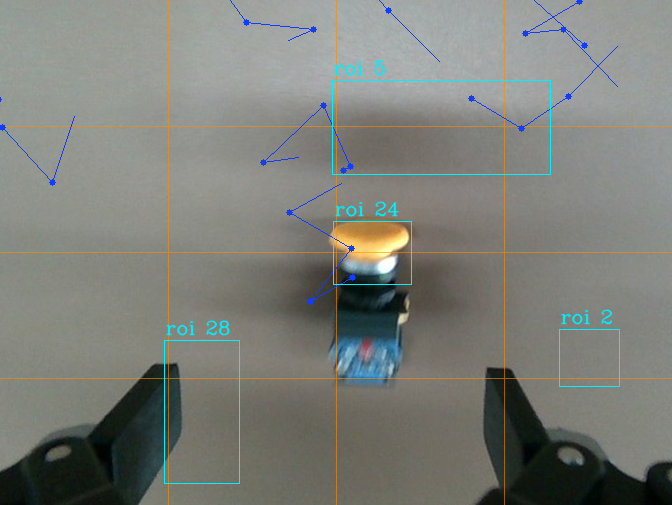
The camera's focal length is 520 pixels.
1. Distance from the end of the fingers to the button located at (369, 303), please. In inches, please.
3.8 inches
